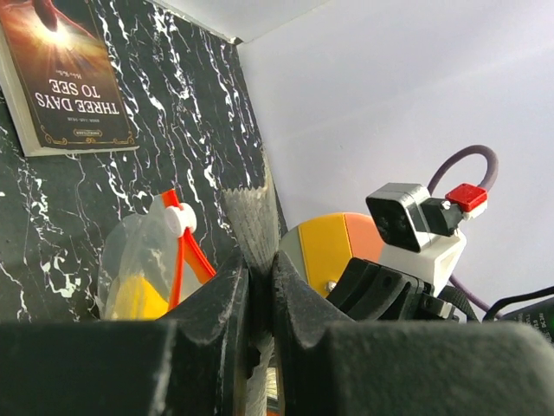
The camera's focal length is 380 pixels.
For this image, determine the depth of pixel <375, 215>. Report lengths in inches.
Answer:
10.7 inches, roughly.
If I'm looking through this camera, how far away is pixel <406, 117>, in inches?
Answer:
Somewhere near 29.5 inches.
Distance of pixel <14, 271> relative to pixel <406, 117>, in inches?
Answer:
27.3 inches or so.
